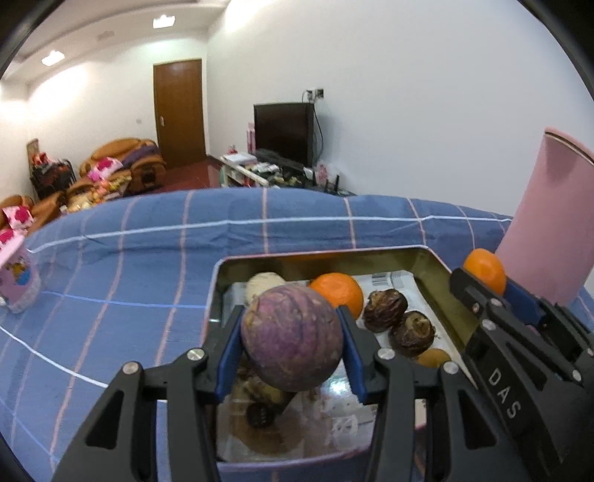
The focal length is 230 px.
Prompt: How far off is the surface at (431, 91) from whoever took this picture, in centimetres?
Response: 68.5 centimetres, roughly.

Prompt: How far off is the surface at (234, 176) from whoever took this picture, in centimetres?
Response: 198.8 centimetres, roughly.

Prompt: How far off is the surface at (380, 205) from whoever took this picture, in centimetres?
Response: 24.6 centimetres, roughly.

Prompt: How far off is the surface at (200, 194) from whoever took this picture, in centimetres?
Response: 24.4 centimetres, roughly.

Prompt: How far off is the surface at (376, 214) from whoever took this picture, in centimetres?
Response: 23.7 centimetres, roughly.

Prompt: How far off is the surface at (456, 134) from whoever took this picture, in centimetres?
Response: 69.2 centimetres, roughly.

